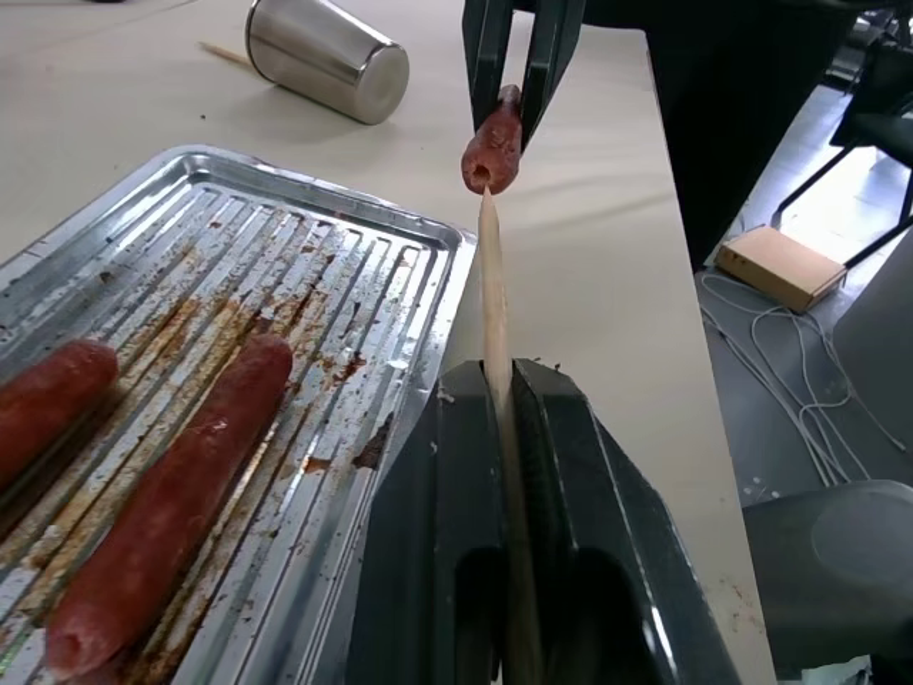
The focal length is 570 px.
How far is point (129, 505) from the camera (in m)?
0.136
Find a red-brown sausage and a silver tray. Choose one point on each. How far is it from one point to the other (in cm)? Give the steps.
Red-brown sausage: at (121, 588), depth ≈ 12.0 cm
Silver tray: at (214, 246), depth ≈ 23.2 cm
Offset in the image plane ≈ 9.7 cm
Depth offset = 23.2 - 12.0 = 11.2 cm
Total distance = sqrt(offset in the image plane^2 + depth offset^2) = sqrt(9.7^2 + 11.2^2) = 14.8 cm
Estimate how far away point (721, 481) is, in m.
0.179
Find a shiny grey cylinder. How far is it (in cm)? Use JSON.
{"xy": [308, 46], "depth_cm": 34.3}
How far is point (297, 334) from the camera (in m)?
0.205
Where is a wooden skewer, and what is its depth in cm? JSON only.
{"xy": [524, 650], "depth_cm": 6.5}
